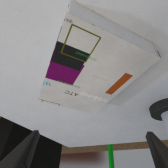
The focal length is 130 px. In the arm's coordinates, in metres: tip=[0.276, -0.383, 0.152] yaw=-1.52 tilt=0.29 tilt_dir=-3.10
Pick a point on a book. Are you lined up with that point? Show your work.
Book: at (93, 61)
Going straight down, the gripper lands at: (92, 70)
Error right in the image ≈ 0.002 m
Error up in the image ≈ 0.017 m
Image right, in the arm's axes = (cos(yaw), sin(yaw)) = (cos(-1.52), sin(-1.52)) = (0.051, -0.999)
Image up, in the arm's axes = (-sin(yaw), cos(yaw)) = (0.999, 0.051)
Move = error right × image right + error up × image up = 0.002 × (0.051, -0.999) + 0.017 × (0.999, 0.051) = (0.017, -0.001) m
Target = tip + move = (0.276, -0.383) + (0.017, -0.001) = (0.293, -0.384) m
Distance to move = √(0.017² + (-0.001)²) = 0.017 m
Lined up (within 0.02 m)? 0.017 < 0.02, so yes
